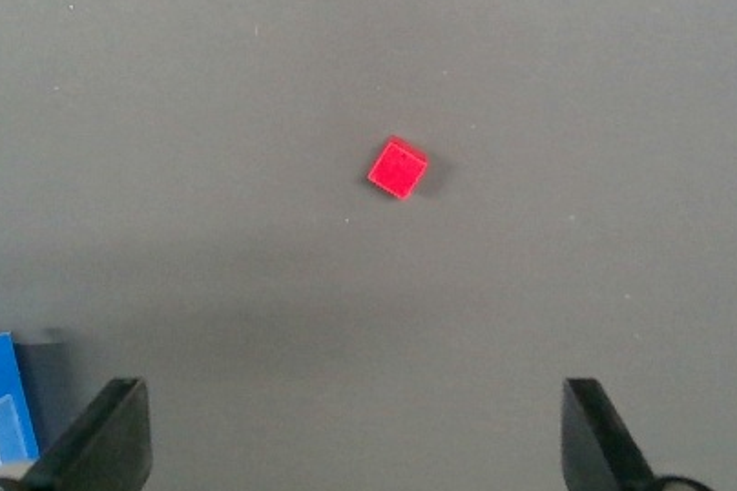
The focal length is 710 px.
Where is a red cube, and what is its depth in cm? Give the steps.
Position in the image: (402, 163)
Opposite edges: (386, 191), (411, 146)
Apparent span = √((411 - 386)² + (191 - 146)²) = 51 px
True span ≈ 4.1 cm
Depth = focal length × true span / apparent span = 710 × 4.1 / 51 = 57.1 cm
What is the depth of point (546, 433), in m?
0.64
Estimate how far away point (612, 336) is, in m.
0.62
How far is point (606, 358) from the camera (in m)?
0.62
